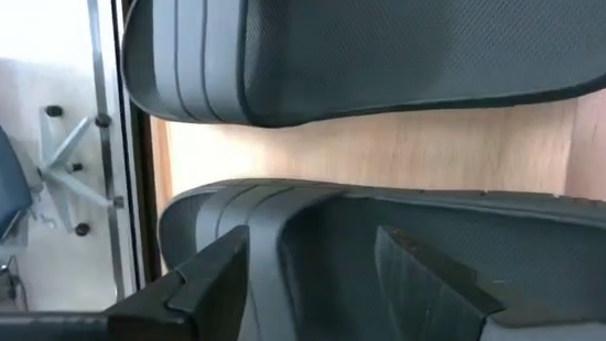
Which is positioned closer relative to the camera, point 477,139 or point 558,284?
point 558,284

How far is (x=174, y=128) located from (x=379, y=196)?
0.602 ft

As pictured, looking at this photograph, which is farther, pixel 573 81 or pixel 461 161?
pixel 461 161

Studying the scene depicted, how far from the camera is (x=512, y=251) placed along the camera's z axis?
0.412ft

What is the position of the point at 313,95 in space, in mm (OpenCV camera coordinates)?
(4, -32, 151)

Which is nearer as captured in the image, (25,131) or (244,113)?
(244,113)

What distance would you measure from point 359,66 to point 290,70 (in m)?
0.028

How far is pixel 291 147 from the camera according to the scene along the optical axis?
198 millimetres

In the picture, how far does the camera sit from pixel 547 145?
0.470ft

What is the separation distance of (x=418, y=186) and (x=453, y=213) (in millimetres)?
35

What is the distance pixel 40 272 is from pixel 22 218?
3.825 feet

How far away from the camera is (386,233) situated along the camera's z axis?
97 millimetres

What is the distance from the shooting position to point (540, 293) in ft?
0.409

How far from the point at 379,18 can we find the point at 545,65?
0.057 m

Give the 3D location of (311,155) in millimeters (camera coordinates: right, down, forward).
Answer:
(4, -8, 192)

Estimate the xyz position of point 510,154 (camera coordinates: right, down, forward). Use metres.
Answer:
(0.085, -0.006, 0.149)

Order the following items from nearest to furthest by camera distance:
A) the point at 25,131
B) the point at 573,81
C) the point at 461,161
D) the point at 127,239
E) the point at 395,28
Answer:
the point at 573,81 → the point at 395,28 → the point at 461,161 → the point at 127,239 → the point at 25,131

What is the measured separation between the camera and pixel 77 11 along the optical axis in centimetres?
163.8

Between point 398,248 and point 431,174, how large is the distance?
87mm

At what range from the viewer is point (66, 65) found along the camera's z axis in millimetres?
1749

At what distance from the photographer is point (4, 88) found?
2071 millimetres

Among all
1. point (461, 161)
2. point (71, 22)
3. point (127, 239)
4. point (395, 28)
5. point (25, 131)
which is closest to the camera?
point (395, 28)

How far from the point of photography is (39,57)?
1852 millimetres
